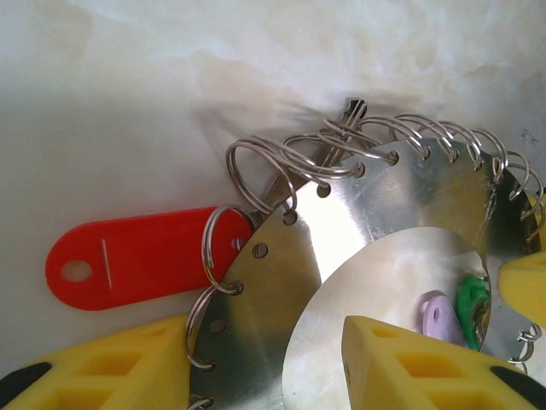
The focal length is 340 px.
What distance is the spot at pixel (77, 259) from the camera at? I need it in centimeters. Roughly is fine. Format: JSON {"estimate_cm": 7}
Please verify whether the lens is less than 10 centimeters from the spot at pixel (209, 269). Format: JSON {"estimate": true}
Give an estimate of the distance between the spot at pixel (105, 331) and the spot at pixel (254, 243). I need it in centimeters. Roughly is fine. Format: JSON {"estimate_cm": 4}
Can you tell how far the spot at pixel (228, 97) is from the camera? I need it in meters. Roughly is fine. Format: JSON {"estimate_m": 0.09}
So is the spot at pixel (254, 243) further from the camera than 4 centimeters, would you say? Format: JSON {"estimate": true}
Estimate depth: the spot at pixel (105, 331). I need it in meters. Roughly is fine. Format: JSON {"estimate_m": 0.08}
